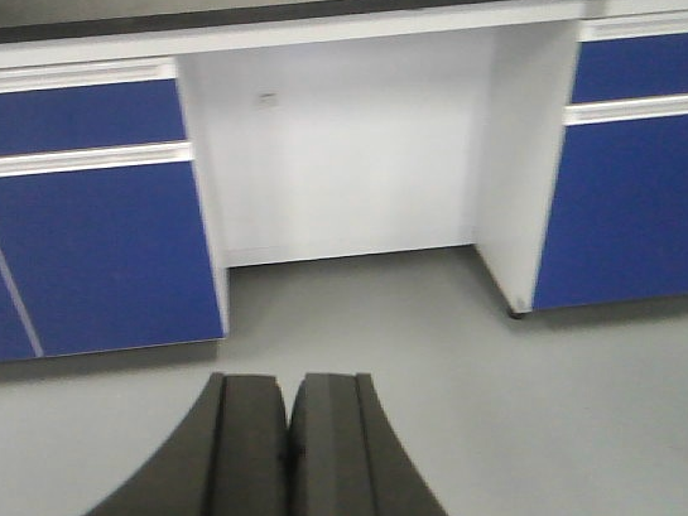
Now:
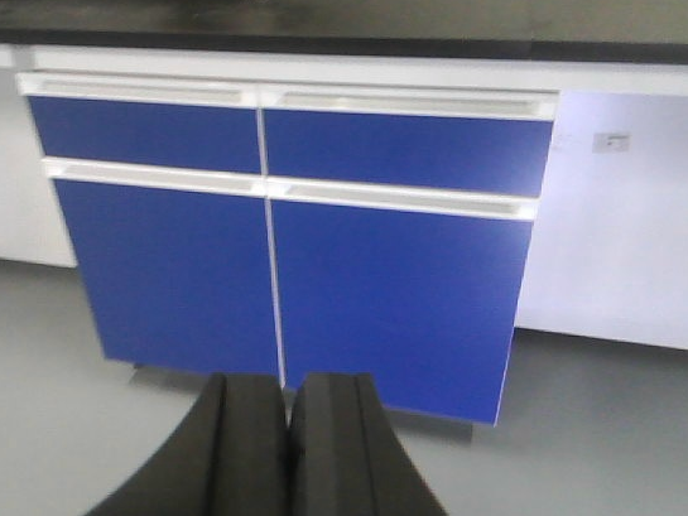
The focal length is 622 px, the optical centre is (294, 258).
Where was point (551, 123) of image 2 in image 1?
[173, 79]
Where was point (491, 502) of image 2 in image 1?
hidden
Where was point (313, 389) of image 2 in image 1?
on the gripper
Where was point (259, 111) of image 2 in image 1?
out of view
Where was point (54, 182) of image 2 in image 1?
out of view
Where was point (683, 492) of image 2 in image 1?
hidden
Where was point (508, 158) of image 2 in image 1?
[153, 114]
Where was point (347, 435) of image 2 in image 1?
on the gripper
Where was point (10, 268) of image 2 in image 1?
out of view
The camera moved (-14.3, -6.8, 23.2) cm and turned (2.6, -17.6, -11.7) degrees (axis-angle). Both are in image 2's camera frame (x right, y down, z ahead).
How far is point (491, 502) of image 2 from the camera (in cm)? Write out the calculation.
In image 1: hidden, so can't triangulate
Depth ≈ 113.1 cm
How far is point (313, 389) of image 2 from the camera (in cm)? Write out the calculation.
In image 1: it moves with the camera, so can't triangulate
Depth ≈ 10.8 cm
